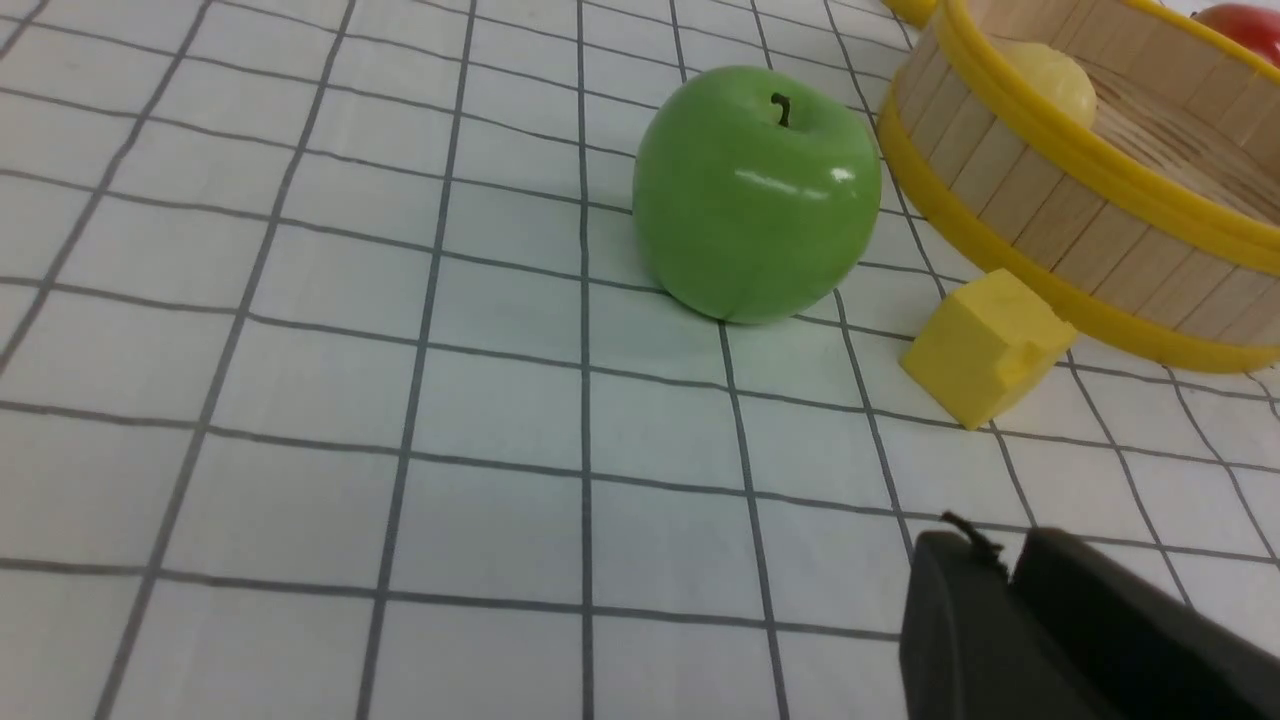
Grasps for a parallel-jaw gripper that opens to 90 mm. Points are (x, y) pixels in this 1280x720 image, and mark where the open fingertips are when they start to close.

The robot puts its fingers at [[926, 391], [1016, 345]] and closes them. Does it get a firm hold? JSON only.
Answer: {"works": true}

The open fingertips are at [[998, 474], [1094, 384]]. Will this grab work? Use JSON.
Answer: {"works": false, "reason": "slips"}

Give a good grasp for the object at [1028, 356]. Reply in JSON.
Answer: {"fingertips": [[891, 312], [1055, 420]]}

